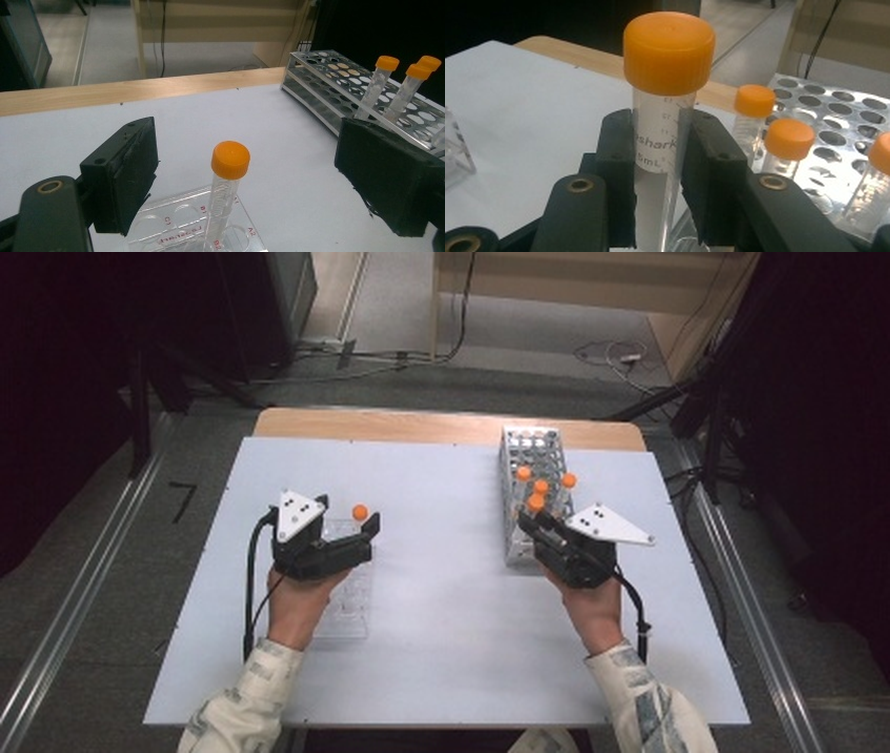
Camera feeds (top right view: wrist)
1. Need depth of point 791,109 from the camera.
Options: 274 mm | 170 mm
274 mm
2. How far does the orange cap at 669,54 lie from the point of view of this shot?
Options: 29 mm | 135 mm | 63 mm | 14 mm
63 mm
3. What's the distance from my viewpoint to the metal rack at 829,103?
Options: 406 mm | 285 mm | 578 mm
285 mm
